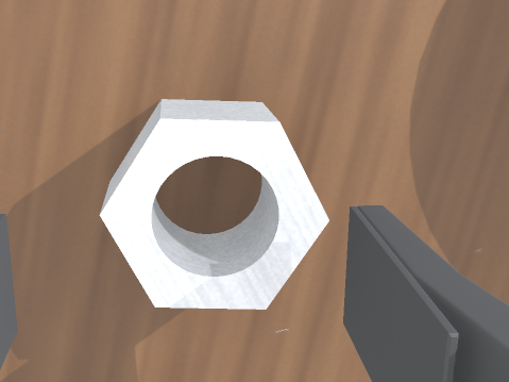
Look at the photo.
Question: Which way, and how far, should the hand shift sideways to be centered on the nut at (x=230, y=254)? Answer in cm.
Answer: Approximately 1 centimeter right.

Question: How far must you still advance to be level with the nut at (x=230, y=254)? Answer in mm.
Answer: Something like 16 millimeters.

